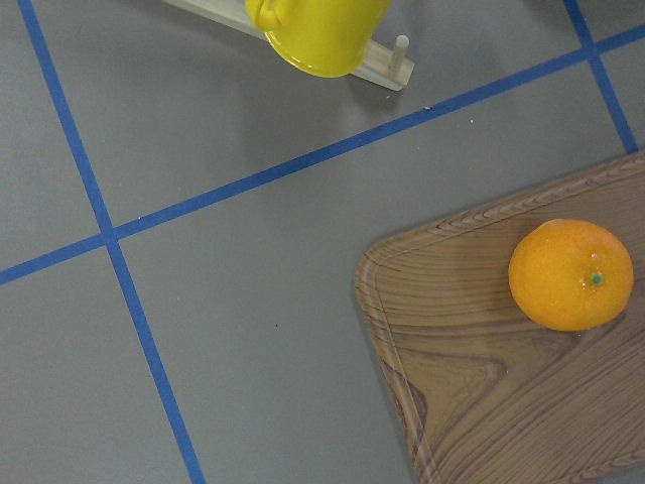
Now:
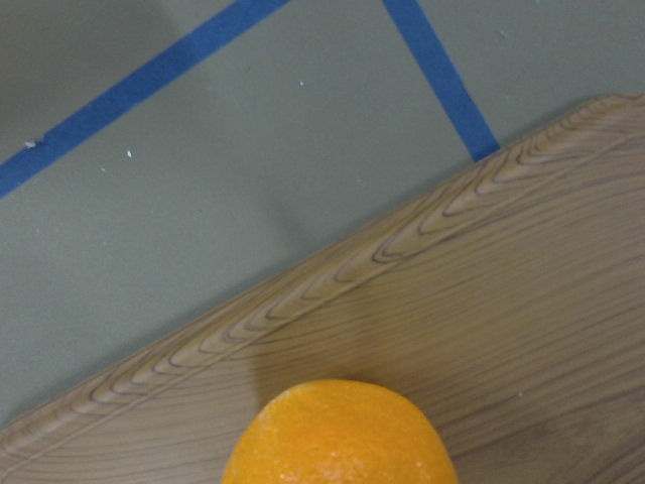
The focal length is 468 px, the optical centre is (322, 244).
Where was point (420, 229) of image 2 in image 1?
[608, 174]
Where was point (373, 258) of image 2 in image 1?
[586, 183]
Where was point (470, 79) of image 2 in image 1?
[628, 118]
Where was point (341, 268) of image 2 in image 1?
[570, 185]
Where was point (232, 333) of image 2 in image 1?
[515, 206]
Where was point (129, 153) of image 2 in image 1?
[471, 121]
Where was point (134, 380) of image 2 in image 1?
[463, 221]
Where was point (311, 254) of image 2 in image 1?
[549, 181]
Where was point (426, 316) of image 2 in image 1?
[605, 213]
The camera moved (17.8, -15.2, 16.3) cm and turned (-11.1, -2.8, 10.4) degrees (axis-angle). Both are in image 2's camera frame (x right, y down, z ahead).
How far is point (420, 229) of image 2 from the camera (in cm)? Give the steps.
Match in image 1: (608, 174)
Lens distortion: small
Without the rotation = (608, 174) rotated by (11.1, 2.8, -10.4) degrees = (632, 15)
Disparity in y = 15 − 229 = -214 px
Pixels from centre = 15 − 244 = -229 px
Depth = (focal length × move down − pixels from centre × move ahead) / disparity = (468 × (-15.2) − (-229) × 16.3) / (-214) = (-7113.6 − (-3732.7)) / (-214) = -3380.9 / (-214) = 15.8 cm
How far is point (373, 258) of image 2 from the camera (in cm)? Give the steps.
Match in image 1: (586, 183)
Lens distortion: small
Without the rotation = (586, 183) rotated by (11.1, 2.8, -10.4) degrees = (608, 30)
Disparity in x = 608 − 373 = 235 px
Pixels from centre = 608 − 322 = 286 px
Depth = (focal length × move right − pixels from centre × move ahead) / disparity = (468 × 17.8 − 286 × 16.3) / 235 = (8330.4 − 4661.8) / 235 = 3668.6 / 235 = 15.6 cm
